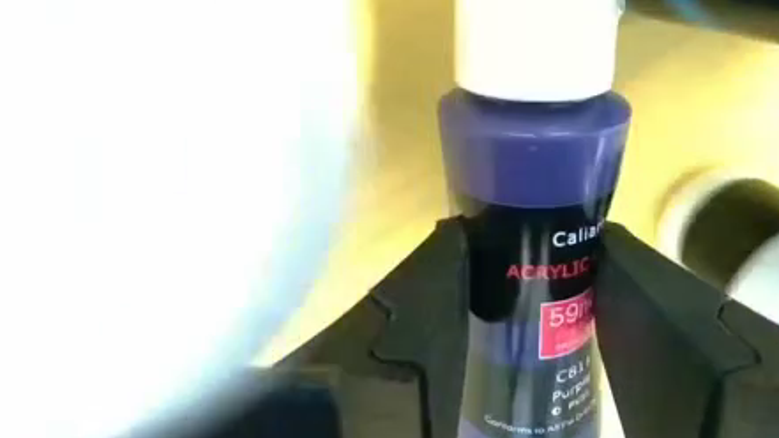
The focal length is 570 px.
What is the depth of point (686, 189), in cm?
15.1
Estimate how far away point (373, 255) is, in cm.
13.6
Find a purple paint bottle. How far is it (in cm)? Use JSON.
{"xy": [536, 145], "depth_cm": 8.3}
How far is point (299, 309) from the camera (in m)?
0.135
